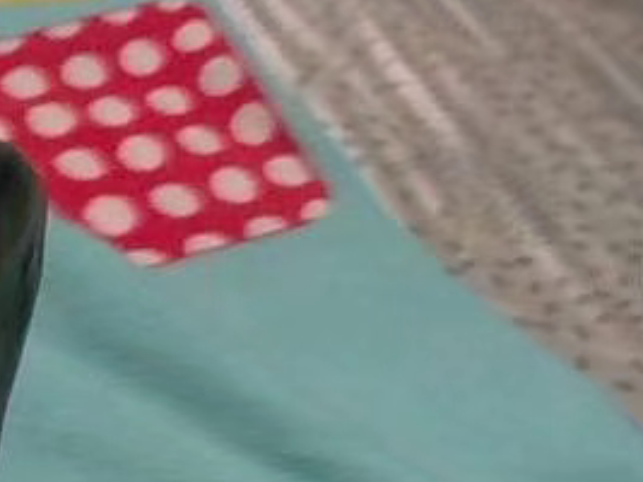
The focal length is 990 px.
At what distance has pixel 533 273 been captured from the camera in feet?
1.38

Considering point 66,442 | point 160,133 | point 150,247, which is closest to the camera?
point 66,442

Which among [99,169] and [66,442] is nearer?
[66,442]

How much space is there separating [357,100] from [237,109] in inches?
2.88

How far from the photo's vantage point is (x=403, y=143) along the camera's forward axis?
0.46m

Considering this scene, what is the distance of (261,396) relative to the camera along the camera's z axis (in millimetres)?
322

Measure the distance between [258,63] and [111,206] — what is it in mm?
140

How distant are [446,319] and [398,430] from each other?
0.201 feet

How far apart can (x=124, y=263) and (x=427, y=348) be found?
0.12m

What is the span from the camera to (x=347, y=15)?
1.768 feet

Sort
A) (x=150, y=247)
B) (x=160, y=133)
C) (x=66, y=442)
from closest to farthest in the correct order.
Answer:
(x=66, y=442) → (x=150, y=247) → (x=160, y=133)

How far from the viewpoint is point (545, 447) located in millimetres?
348

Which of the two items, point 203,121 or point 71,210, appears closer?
point 71,210

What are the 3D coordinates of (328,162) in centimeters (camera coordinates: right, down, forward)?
(0.3, -3.5, 42.9)

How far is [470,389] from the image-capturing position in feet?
1.18

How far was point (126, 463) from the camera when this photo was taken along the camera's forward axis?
287 mm

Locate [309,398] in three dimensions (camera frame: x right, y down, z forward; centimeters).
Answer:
(-0.4, 5.1, 33.1)

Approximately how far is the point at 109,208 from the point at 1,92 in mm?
79

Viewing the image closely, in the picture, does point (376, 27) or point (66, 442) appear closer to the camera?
point (66, 442)

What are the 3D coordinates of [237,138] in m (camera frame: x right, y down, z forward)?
(-0.036, -0.045, 0.421)

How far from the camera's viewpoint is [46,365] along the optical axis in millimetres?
306

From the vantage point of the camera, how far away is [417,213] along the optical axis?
16.81 inches

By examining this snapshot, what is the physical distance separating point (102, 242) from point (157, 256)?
21mm
